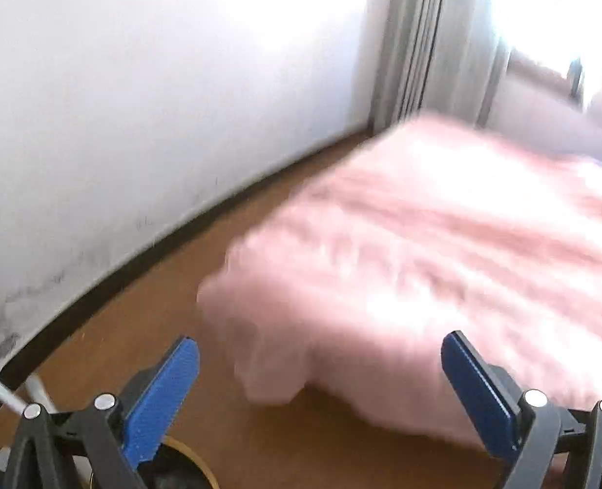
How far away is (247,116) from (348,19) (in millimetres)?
1028

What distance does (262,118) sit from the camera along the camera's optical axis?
1292mm

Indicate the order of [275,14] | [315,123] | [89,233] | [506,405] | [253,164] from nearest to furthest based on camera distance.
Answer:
1. [506,405]
2. [89,233]
3. [275,14]
4. [253,164]
5. [315,123]

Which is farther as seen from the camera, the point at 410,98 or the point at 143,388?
the point at 410,98

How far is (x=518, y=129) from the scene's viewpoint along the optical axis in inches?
75.03

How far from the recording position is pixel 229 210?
53.66 inches

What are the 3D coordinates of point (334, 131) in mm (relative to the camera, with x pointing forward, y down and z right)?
(1937, -777, 219)

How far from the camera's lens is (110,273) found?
2.967 ft

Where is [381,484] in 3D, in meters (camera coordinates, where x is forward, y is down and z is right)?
(0.504, 0.549, 0.174)

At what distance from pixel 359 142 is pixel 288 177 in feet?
2.902

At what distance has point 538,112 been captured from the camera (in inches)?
67.58

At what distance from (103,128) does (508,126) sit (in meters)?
2.720

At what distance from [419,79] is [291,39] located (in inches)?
59.23

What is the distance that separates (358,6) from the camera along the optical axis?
1.475 meters

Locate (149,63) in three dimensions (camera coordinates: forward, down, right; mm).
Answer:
(706, -555, -471)

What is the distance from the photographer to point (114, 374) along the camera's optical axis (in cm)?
75.7

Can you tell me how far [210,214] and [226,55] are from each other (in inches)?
26.27

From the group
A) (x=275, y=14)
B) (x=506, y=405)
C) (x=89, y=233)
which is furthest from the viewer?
(x=275, y=14)

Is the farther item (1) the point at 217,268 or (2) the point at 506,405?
(1) the point at 217,268

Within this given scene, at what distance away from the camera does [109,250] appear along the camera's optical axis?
2.819 feet

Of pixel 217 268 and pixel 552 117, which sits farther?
pixel 552 117

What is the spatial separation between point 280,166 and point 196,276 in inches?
30.53

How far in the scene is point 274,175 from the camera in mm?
1567
